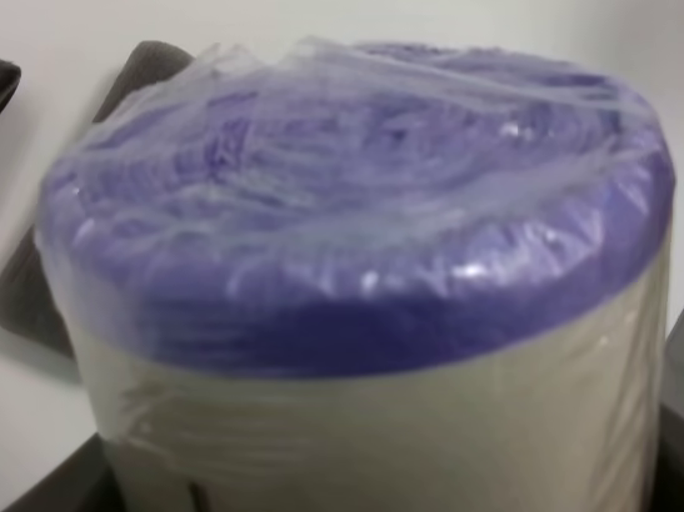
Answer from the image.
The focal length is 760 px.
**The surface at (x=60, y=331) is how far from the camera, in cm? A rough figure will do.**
26

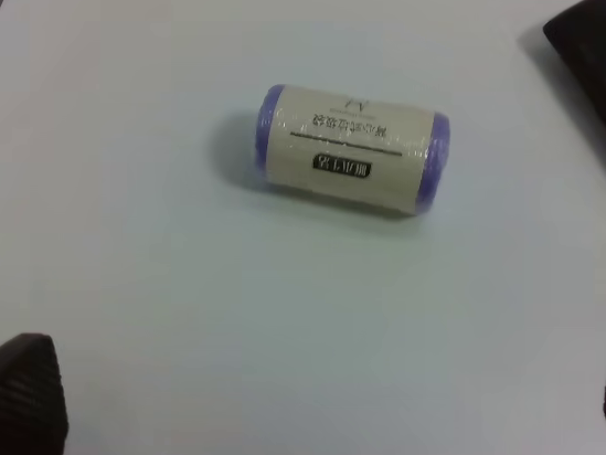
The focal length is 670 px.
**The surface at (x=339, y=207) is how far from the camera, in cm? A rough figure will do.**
44

